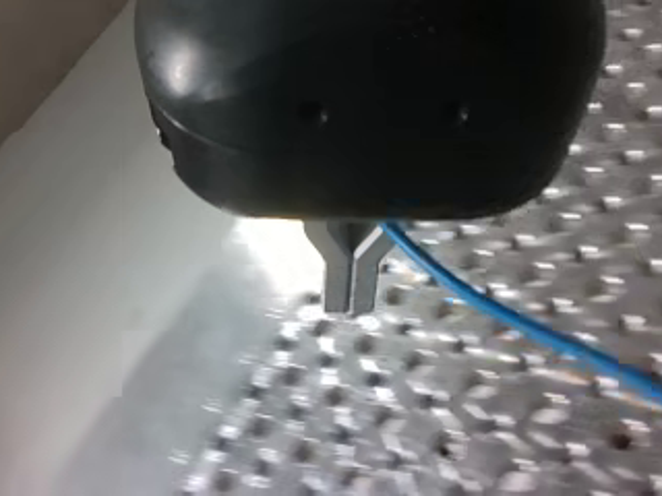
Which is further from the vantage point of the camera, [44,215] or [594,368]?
[44,215]

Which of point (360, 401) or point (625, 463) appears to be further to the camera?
point (360, 401)

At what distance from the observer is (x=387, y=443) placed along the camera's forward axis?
184 millimetres

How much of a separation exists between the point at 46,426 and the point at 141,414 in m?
1.187

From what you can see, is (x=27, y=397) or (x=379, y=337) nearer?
(x=379, y=337)

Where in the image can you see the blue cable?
(540,331)

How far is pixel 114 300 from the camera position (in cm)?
141.2

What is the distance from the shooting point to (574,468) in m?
0.160

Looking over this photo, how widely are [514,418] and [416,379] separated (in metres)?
0.031

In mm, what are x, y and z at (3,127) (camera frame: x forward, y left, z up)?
(2229, 1176, 434)

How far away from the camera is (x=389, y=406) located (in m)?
0.191

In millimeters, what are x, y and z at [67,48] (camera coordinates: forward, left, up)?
(2353, 991, 750)

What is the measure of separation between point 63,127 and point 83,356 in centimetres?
105.9

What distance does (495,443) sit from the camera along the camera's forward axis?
0.171 m

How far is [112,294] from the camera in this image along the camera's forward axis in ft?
4.686

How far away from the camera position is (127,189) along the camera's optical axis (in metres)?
1.678

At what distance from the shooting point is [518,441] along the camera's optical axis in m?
0.169

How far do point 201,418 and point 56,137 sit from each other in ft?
6.843
